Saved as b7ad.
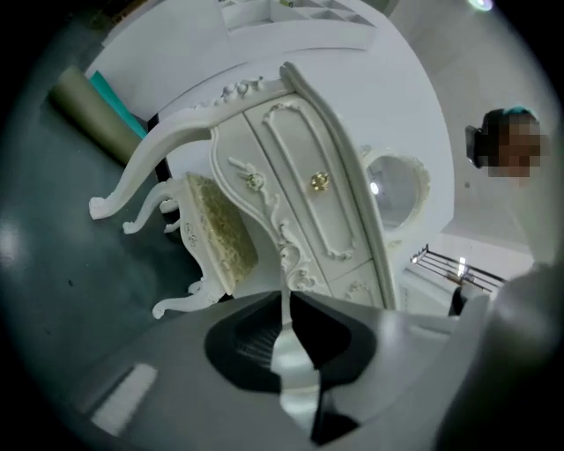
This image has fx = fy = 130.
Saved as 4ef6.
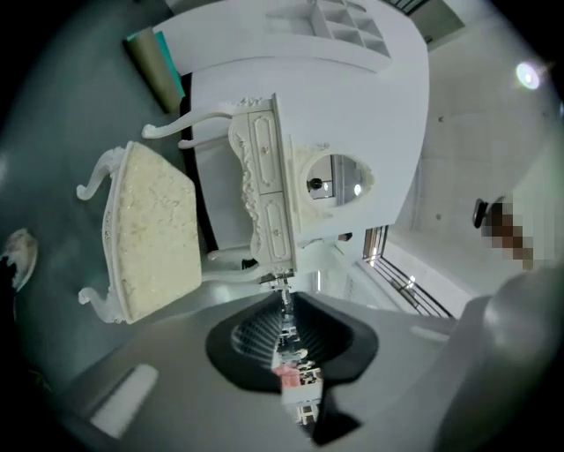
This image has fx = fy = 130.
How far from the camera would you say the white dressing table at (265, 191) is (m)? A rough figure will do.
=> 0.67
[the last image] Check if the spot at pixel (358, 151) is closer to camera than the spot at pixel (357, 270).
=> Yes
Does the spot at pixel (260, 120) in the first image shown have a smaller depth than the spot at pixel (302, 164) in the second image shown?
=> Yes
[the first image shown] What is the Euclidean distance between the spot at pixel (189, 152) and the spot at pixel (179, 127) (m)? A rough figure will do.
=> 0.54
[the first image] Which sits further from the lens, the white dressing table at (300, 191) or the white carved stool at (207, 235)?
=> white carved stool
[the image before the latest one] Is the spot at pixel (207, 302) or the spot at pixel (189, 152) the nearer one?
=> spot at pixel (207, 302)
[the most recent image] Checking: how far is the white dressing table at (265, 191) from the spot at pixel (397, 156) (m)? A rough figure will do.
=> 1.46
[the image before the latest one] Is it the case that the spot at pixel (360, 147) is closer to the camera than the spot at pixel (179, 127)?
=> No
